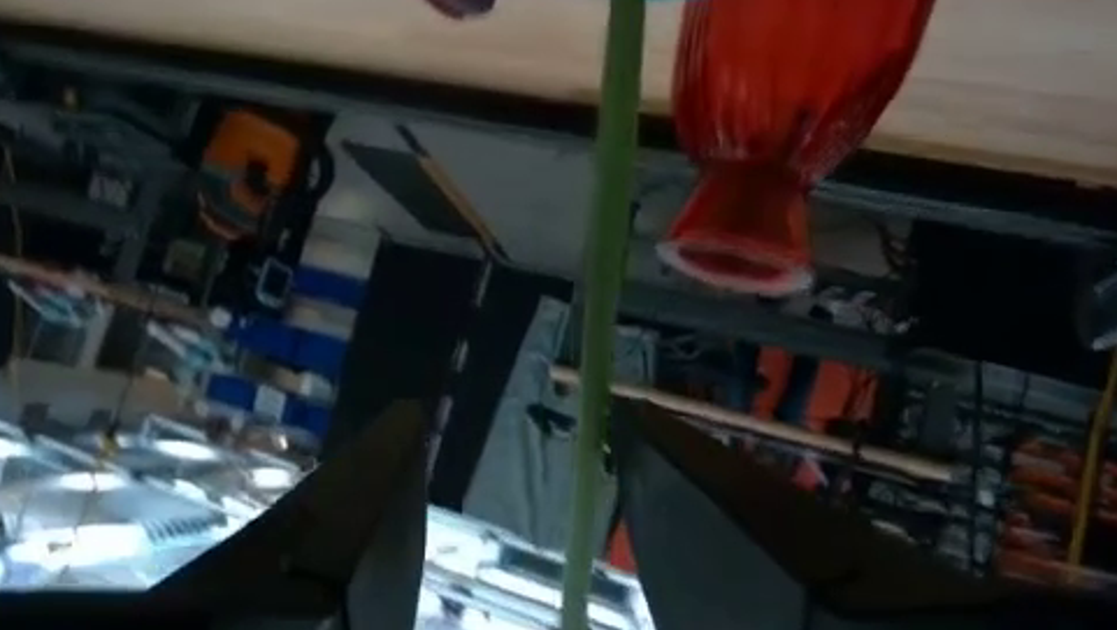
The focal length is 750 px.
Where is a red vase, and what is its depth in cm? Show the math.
Pixel: (800, 38)
Edge pixels: (682, 23), (889, 98)
Size in the image = sqrt((889 - 682)^2 + (98 - 23)^2) = 220 px
Real size: about 5.1 cm
Distance = focal length * real size / size in the image = 750 * 5.1 / 220 = 17.4 cm
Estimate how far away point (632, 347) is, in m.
2.88
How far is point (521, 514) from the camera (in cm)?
394.1
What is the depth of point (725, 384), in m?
2.86
